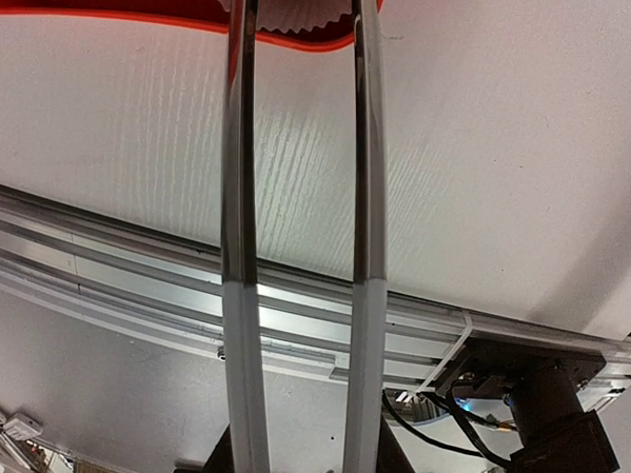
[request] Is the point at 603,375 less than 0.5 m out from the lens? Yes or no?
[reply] Yes.
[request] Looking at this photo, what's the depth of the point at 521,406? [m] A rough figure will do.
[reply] 0.25 m.
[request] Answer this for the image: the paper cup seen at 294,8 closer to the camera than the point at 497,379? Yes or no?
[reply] Yes.
